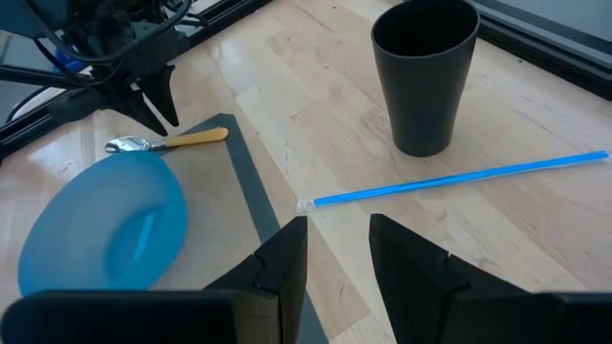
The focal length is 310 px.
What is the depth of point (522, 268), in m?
0.237
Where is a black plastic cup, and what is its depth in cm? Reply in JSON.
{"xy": [426, 30], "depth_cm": 26.4}
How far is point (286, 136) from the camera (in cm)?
38.8
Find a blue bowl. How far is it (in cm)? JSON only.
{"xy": [105, 240], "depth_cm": 36.6}
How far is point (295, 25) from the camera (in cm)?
52.7
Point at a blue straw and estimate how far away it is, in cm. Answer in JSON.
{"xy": [594, 157], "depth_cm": 26.3}
